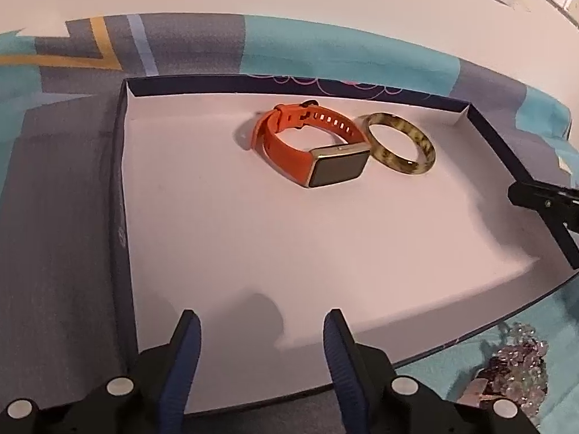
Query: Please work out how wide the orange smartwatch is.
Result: approx. 67 millimetres
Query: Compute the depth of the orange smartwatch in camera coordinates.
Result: approx. 187 millimetres
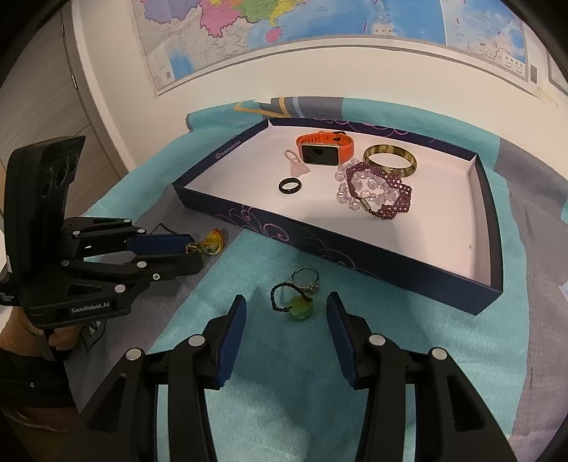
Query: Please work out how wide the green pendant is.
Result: approx. 13 millimetres
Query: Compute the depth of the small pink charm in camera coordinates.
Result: approx. 229 millimetres
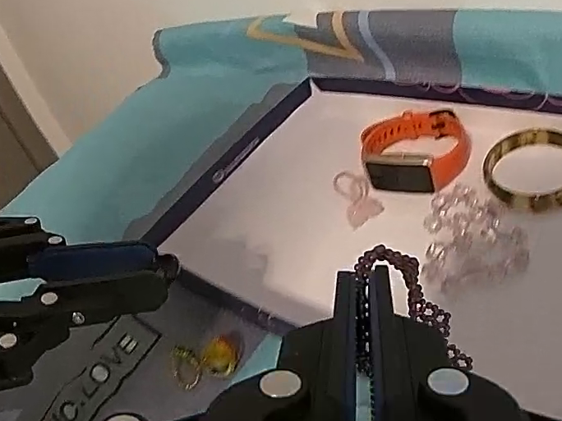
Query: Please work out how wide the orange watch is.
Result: approx. 64 millimetres
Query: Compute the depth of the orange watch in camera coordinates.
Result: approx. 290 millimetres
